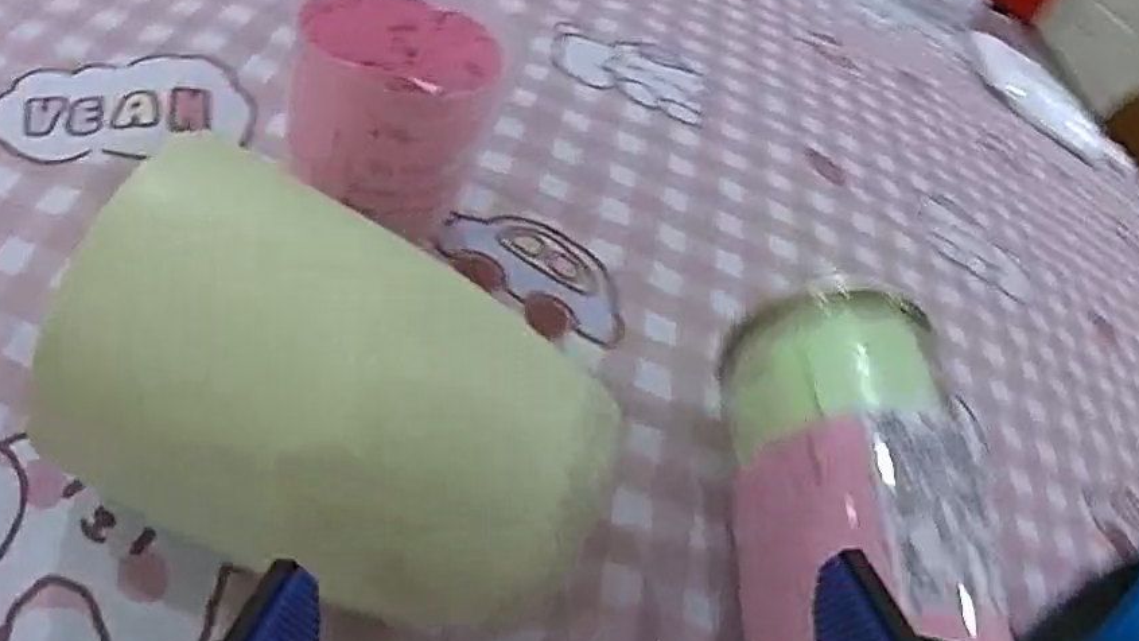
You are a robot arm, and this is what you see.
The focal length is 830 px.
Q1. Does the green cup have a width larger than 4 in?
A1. No

